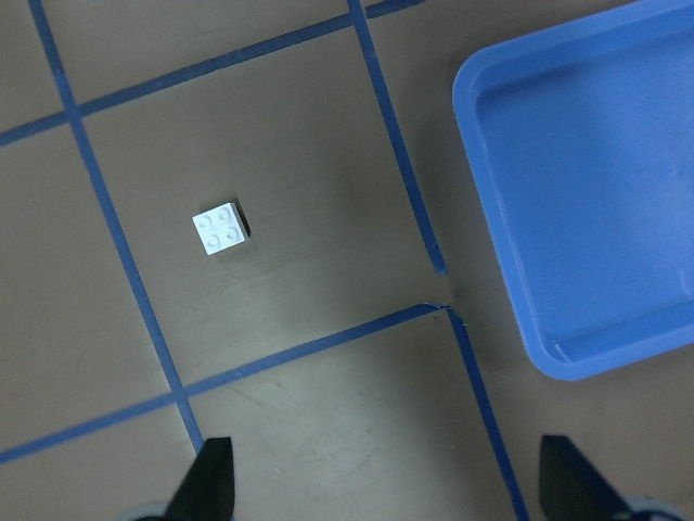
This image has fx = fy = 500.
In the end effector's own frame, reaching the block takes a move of twelve centimetres left, six centimetres up and twenty-five centimetres forward.
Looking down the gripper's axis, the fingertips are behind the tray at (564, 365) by twenty-three centimetres.
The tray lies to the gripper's right.
